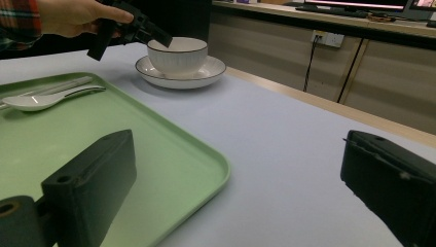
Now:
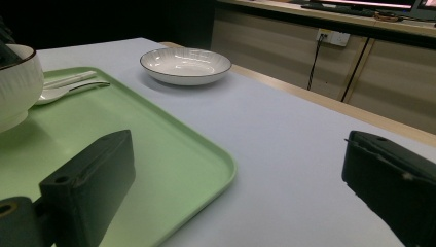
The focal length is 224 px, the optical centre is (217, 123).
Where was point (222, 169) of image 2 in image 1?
[217, 170]
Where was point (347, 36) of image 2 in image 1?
[341, 37]
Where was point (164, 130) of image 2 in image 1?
[159, 133]
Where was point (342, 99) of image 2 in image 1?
[339, 100]
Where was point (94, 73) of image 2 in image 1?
[89, 78]
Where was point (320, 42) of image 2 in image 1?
[315, 44]
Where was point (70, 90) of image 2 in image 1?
[65, 95]
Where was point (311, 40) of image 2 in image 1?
[306, 42]
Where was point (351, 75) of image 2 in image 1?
[346, 76]
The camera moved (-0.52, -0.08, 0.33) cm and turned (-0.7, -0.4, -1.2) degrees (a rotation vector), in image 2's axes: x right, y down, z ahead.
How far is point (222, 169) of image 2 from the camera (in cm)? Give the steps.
In image 1: (217, 170)
Lens distortion: small
With the camera's turn undone = (217, 170) rotated by (0.7, 0.4, 1.2) degrees = (218, 167)
Shift in x = 218 - 222 = -4 px, too small to triangulate
Estimated depth ~ 23.9 cm
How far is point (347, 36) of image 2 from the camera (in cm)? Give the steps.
In image 1: (341, 37)
Lens distortion: small
With the camera's turn undone = (341, 37) rotated by (0.7, 0.4, 1.2) degrees = (345, 36)
Shift in x = 345 - 347 = -2 px, too small to triangulate
Estimated depth ~ 127.7 cm
